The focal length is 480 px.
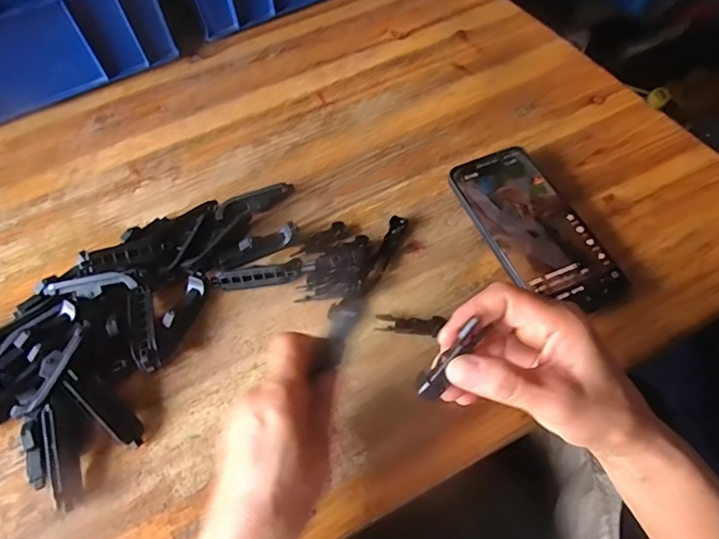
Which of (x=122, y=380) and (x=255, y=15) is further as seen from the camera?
(x=255, y=15)

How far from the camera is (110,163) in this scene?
48.8 centimetres

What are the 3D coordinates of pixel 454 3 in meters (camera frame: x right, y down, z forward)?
(0.123, -0.342, 0.615)

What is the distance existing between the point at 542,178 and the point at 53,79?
533mm

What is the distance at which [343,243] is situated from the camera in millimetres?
407

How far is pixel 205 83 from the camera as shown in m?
0.551

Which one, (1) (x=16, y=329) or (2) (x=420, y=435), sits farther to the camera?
(1) (x=16, y=329)

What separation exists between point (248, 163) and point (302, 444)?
0.319m

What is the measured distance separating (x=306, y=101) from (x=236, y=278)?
23.4 centimetres

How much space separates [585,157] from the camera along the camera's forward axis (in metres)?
0.454

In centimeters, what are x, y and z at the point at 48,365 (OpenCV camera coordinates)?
(-22.0, 6.8, 33.5)

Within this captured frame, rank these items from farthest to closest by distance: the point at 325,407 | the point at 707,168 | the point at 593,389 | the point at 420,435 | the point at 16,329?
1. the point at 707,168
2. the point at 16,329
3. the point at 420,435
4. the point at 325,407
5. the point at 593,389

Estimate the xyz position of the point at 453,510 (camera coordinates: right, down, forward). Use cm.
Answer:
(9.5, 24.2, 47.9)

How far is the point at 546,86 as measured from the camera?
517 millimetres

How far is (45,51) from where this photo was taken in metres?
0.505

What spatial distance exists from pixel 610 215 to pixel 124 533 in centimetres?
43.6

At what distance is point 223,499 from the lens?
0.781 feet

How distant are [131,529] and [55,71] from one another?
19.13 inches

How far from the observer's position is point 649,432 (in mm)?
246

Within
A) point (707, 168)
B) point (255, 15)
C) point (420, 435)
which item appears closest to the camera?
point (420, 435)

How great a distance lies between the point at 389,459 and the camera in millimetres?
316

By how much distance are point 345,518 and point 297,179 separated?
29.6 cm

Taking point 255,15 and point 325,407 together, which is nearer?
point 325,407
